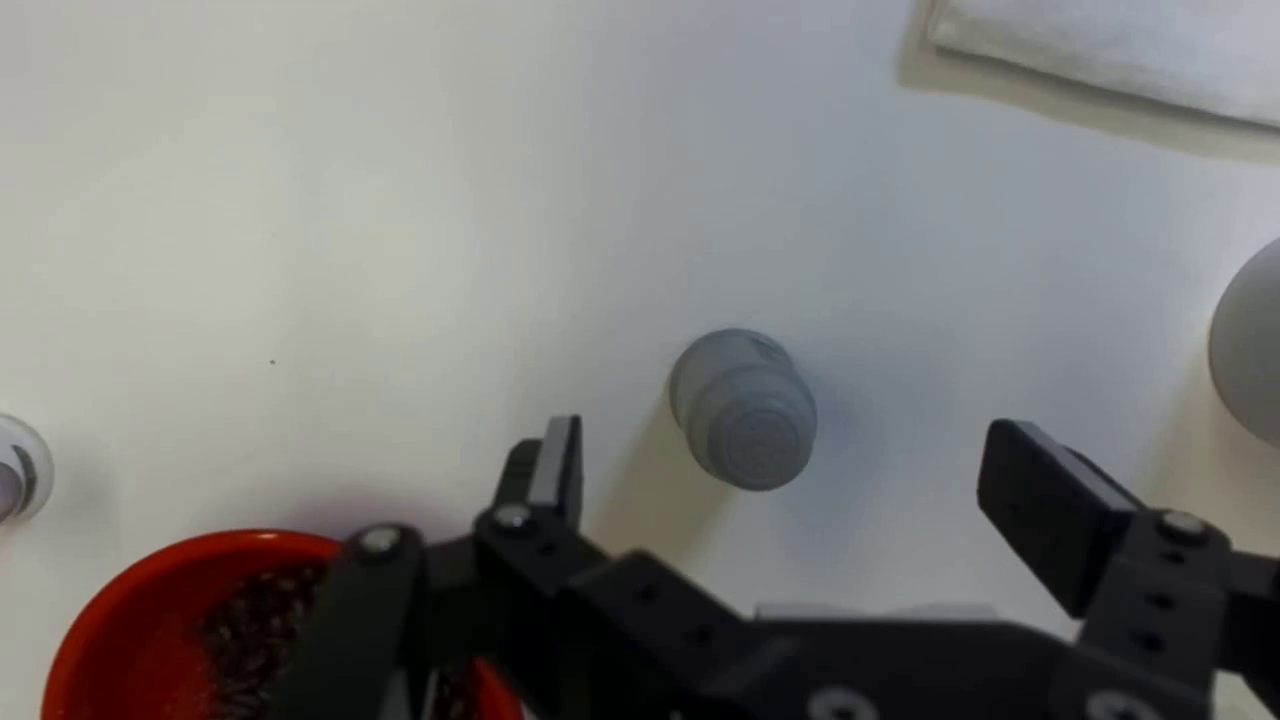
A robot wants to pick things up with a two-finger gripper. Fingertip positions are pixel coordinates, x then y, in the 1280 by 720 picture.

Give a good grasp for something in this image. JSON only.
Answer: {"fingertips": [[653, 440], [835, 370]]}

